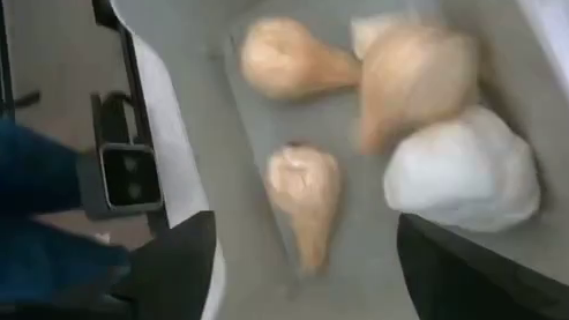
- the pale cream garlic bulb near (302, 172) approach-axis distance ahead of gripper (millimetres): 73
